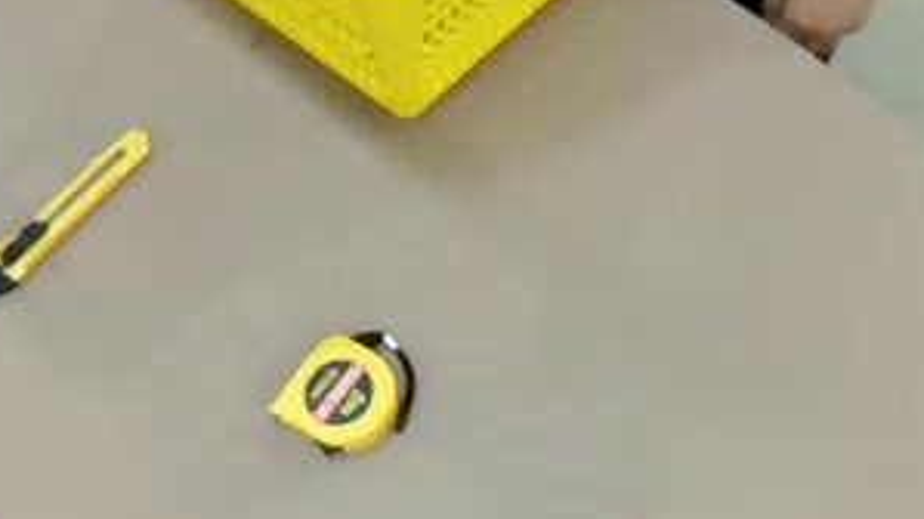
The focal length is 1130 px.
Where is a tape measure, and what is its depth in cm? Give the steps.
Location: (347, 393)
Edges: (307, 438), (399, 346)
Span in pixels = sqrt((399 - 307)^2 + (438 - 346)^2) = 130 px
Actual span ≈ 7.3 cm
Distance from the camera = focal length * actual span / span in pixels = 1130 * 7.3 / 130 = 63.5 cm
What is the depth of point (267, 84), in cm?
72.2
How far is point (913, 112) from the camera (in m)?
1.783
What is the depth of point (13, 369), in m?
0.654
